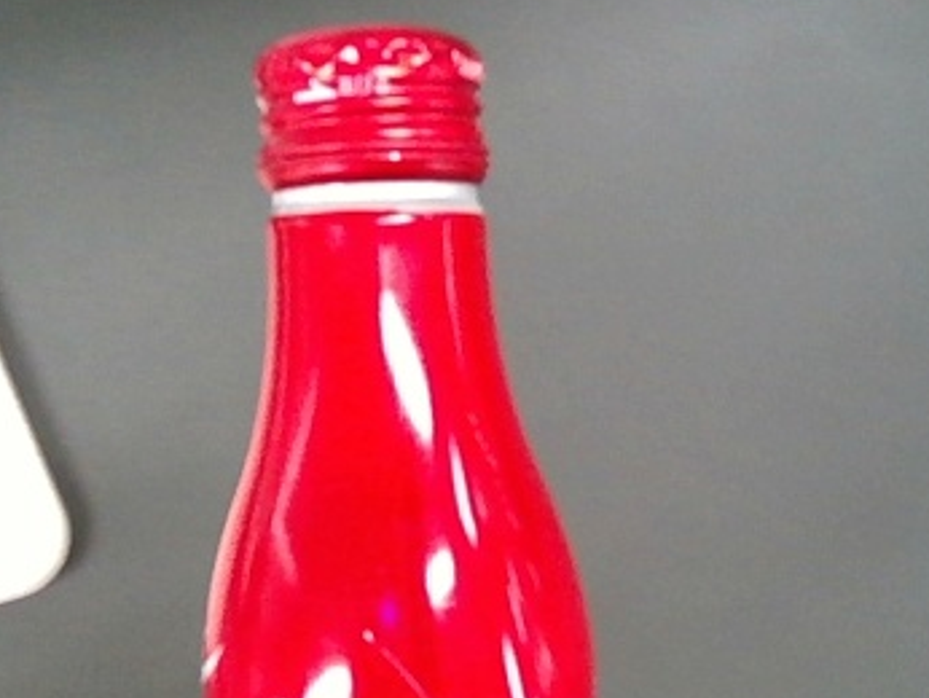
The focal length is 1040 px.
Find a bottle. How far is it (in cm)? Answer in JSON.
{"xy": [396, 651], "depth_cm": 11.1}
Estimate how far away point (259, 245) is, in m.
0.474
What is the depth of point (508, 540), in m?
0.117
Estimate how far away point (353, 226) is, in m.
0.114
